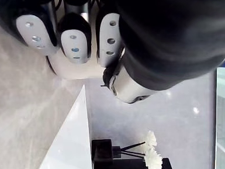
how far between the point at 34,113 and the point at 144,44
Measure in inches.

3.7 inches

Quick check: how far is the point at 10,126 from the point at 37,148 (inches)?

1.4 inches

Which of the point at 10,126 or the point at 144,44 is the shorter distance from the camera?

the point at 144,44

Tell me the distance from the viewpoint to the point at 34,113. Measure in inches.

4.8 inches

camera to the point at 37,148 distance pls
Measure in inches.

4.9 inches

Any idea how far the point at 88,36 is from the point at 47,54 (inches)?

1.6 inches

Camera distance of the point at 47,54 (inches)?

4.7 inches

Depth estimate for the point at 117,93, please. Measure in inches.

4.8 inches

